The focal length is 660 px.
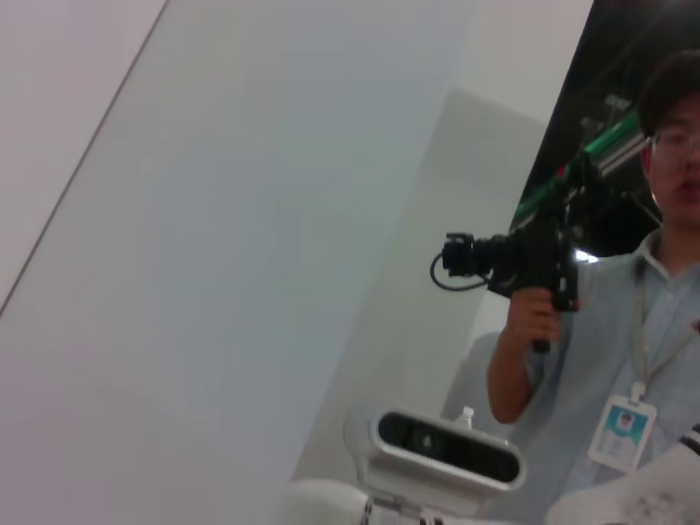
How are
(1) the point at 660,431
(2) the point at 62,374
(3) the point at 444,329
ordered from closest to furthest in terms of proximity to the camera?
(2) the point at 62,374 < (1) the point at 660,431 < (3) the point at 444,329

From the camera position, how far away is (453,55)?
89.6 centimetres

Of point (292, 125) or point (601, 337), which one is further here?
point (601, 337)

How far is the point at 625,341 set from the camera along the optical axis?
990 millimetres

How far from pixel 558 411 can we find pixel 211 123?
26.14 inches

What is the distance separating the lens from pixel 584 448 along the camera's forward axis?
3.170 ft

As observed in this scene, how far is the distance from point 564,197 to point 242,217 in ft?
2.210

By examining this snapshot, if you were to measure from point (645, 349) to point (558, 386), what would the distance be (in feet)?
0.481

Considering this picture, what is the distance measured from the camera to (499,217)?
6.216 ft

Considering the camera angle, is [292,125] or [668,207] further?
[668,207]

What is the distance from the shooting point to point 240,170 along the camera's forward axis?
2.699ft

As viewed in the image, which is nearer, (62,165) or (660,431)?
(62,165)

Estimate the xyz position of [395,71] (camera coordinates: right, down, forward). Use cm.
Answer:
(6.9, -25.5, 87.6)

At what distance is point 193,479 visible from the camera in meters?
0.747

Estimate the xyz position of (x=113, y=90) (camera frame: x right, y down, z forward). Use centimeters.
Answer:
(-27.7, -21.3, 81.2)

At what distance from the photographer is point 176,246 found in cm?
79.5

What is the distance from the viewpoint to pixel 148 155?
812mm

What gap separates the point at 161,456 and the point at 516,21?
175.8 centimetres

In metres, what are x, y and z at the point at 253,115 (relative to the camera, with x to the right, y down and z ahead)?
(-0.112, -0.189, 0.838)

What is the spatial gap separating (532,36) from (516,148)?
0.365 metres

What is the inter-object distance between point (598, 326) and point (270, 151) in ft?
1.899

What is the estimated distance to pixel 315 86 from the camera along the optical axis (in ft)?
2.807

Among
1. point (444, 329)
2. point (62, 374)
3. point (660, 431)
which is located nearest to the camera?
point (62, 374)
